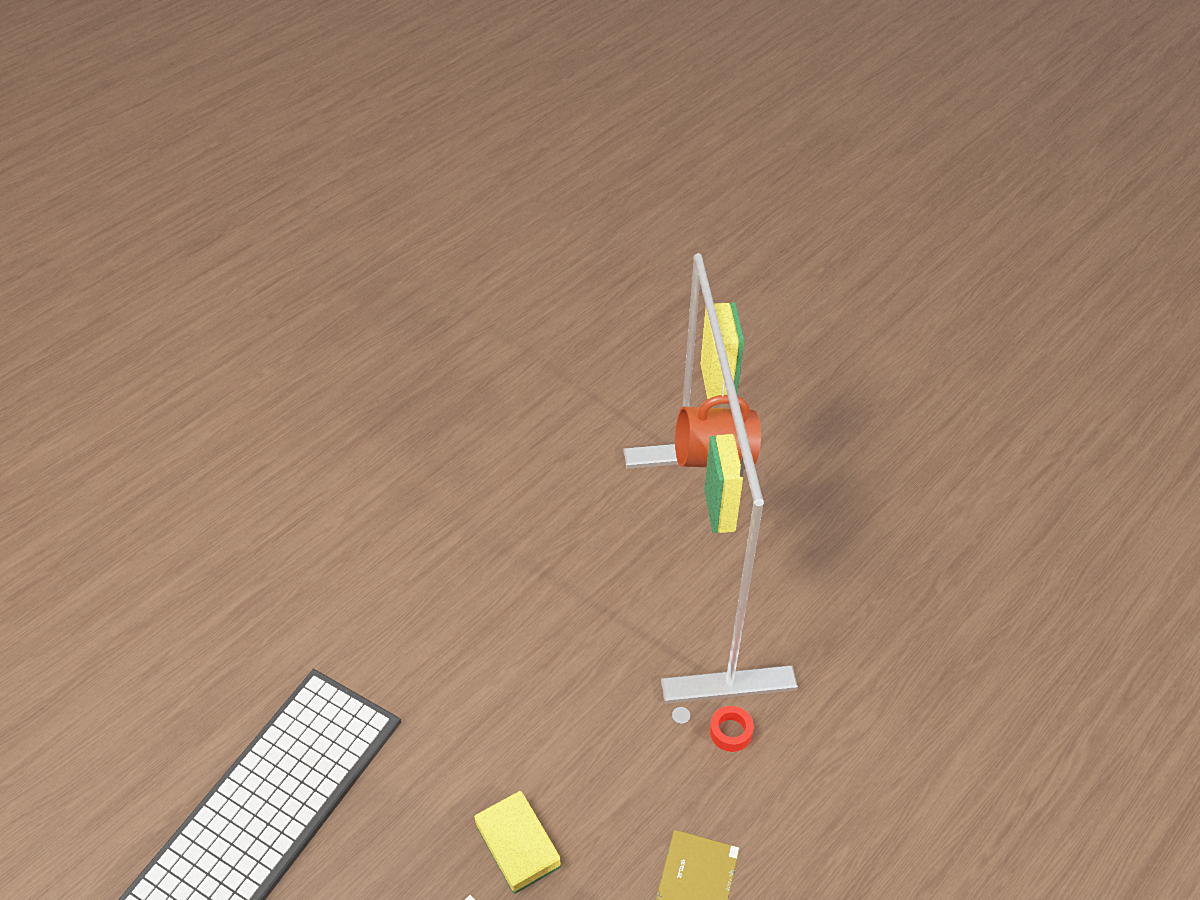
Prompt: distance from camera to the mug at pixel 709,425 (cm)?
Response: Depth: 136 centimeters.

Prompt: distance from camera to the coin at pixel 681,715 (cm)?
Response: Depth: 144 centimeters.

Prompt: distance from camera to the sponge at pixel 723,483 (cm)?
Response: Depth: 128 centimeters.

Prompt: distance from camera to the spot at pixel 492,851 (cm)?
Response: Depth: 132 centimeters.

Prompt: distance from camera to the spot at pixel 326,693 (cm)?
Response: Depth: 145 centimeters.

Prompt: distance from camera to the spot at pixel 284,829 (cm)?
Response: Depth: 134 centimeters.

